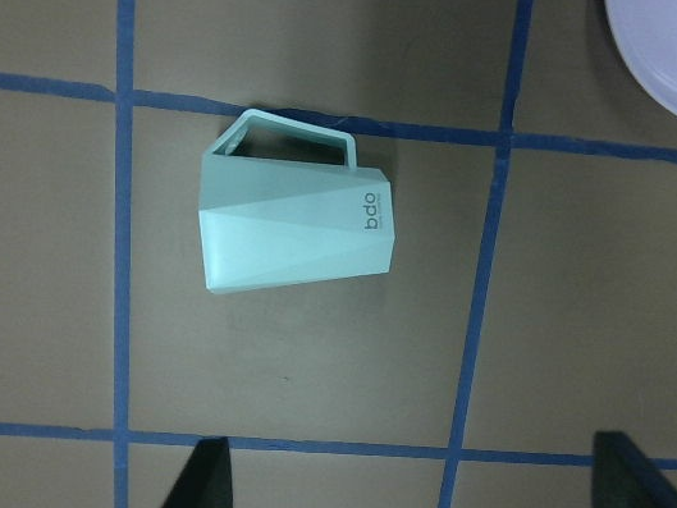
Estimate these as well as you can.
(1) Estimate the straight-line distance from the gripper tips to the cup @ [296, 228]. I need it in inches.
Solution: My estimate: 7 inches.
